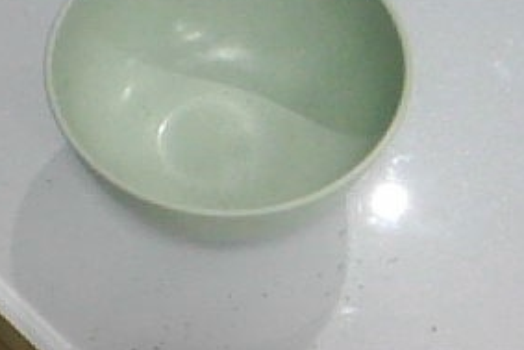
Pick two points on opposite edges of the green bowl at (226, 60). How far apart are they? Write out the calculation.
Real size ≈ 12.8 cm
Opposite edges: (47, 72), (404, 72)
Size in the image = 404 − 47 = 357 px
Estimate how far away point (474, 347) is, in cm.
34.6
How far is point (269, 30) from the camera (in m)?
0.376
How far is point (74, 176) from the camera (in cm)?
38.0
